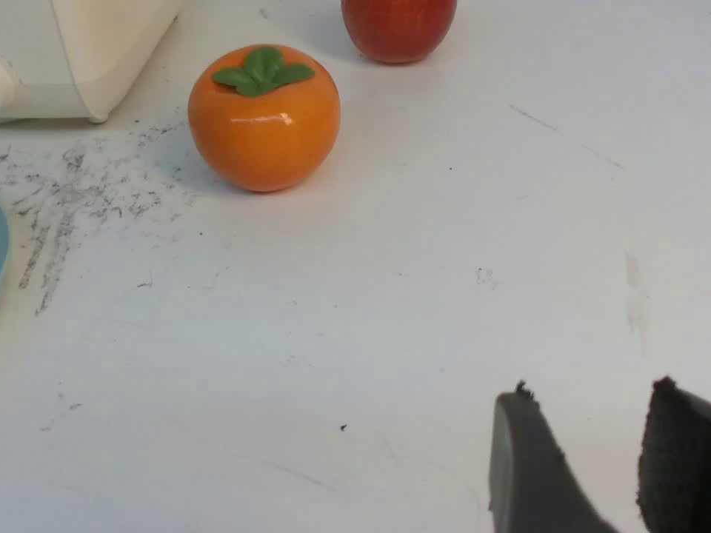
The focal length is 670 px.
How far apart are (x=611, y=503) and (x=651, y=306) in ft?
0.338

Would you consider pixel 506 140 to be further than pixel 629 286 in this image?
Yes

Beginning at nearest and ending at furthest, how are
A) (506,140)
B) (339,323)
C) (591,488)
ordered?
(591,488), (339,323), (506,140)

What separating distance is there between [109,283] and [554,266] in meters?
0.213

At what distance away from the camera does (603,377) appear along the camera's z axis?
10.78 inches

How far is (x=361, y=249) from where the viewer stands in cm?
33.5

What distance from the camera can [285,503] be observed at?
9.21 inches

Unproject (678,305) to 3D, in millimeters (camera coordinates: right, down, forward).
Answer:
(142, 17, 303)

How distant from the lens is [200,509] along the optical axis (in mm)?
233

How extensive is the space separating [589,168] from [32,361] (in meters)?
0.303

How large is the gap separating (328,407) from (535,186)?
18.2 cm

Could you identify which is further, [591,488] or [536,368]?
[536,368]

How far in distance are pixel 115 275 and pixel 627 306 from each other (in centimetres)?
23.9

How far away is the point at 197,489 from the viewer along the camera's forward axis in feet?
0.781

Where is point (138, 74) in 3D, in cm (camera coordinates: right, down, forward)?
(-15.7, -13.9, 48.6)

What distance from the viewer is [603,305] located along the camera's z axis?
304 millimetres

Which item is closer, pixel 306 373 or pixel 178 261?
pixel 306 373

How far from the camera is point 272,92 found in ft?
1.104

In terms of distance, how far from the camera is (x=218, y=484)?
0.240m

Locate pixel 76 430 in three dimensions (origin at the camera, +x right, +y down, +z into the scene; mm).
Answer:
(-109, 64, 258)

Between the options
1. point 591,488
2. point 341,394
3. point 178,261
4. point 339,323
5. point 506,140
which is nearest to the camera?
point 591,488

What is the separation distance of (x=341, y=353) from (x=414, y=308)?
0.042 meters

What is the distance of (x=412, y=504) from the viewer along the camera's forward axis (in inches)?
9.19
